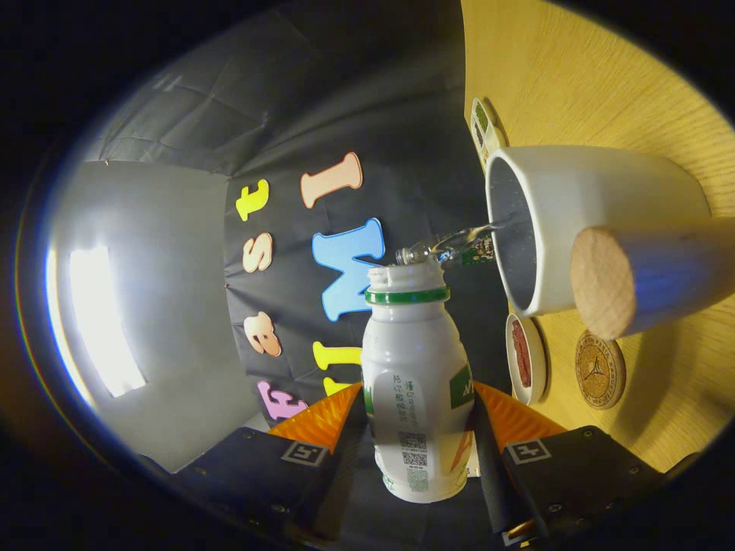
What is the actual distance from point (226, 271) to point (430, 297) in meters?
1.482

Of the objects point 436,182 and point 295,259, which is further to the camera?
point 295,259

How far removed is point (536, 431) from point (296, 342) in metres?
1.063

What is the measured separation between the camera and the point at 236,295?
1255 millimetres

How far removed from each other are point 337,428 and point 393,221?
77.5cm

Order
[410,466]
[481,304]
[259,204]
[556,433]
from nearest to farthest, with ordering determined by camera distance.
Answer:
[556,433], [410,466], [481,304], [259,204]

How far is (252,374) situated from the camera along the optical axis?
1.214 m

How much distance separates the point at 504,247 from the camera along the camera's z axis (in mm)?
114

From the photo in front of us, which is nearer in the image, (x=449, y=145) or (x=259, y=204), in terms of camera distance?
(x=449, y=145)

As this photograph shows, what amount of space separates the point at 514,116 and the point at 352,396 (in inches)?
14.97

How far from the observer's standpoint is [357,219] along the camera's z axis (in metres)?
0.867

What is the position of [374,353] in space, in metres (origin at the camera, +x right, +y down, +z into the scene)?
(0.002, 0.037, 0.100)

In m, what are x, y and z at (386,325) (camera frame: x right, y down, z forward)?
(0.007, 0.023, 0.099)

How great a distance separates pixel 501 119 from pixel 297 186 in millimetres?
894

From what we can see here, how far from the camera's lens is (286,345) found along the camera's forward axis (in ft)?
3.464

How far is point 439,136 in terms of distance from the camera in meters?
0.705

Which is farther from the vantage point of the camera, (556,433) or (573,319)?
(573,319)

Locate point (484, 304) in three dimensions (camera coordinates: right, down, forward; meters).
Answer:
(0.337, 0.098, 0.669)

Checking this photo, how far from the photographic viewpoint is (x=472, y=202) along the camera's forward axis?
0.682 meters

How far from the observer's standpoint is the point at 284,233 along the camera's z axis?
3.427 ft

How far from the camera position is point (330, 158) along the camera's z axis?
2.965ft

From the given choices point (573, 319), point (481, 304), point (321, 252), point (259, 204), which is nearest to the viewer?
point (573, 319)

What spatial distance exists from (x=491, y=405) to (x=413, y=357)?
0.050m
